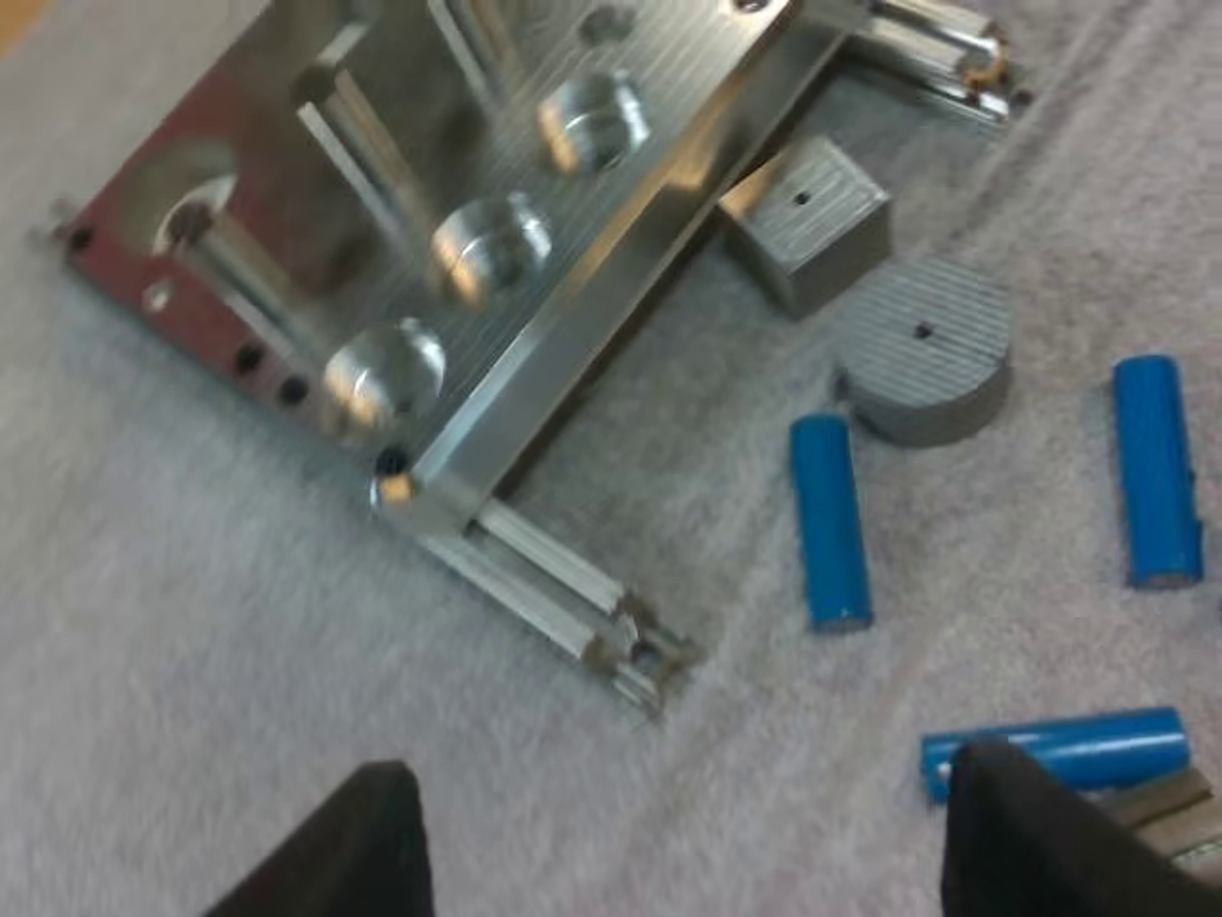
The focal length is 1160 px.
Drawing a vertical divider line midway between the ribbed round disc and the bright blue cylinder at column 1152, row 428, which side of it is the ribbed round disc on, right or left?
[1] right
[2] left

[2] left

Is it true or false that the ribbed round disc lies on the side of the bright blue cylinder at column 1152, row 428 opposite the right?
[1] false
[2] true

[2] true

